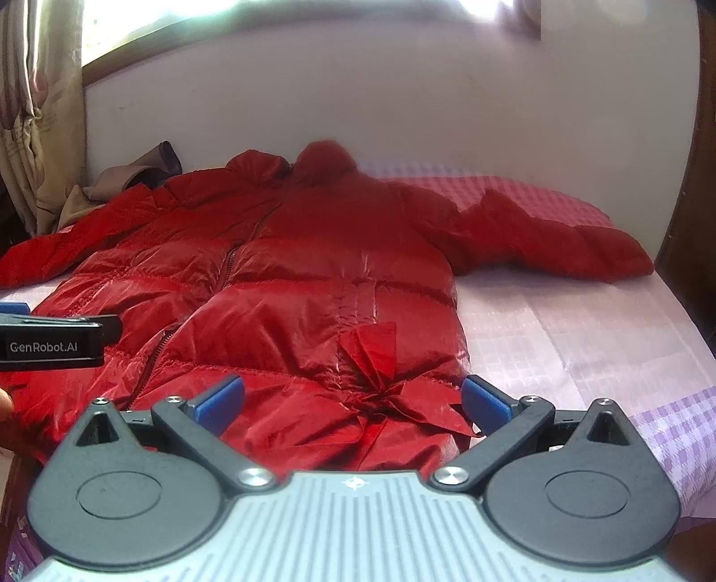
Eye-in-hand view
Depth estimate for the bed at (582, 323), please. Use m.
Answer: Depth: 0.296 metres.
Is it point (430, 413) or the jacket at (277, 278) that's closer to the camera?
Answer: Point (430, 413) is closest.
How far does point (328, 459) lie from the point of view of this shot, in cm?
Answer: It's 14.0 centimetres away.
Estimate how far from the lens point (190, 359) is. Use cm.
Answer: It's roughly 21.9 centimetres from the lens.
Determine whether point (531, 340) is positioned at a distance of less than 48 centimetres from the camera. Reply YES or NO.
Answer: YES.
